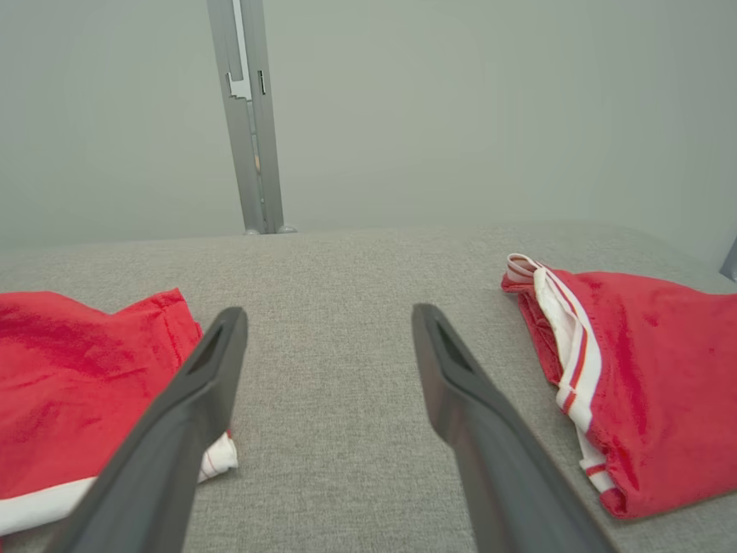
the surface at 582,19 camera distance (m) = 0.649
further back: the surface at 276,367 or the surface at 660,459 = surface at 276,367
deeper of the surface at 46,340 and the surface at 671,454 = surface at 46,340
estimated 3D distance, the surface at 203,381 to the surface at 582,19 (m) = 0.773
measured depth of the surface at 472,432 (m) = 0.075
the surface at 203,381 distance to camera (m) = 0.079
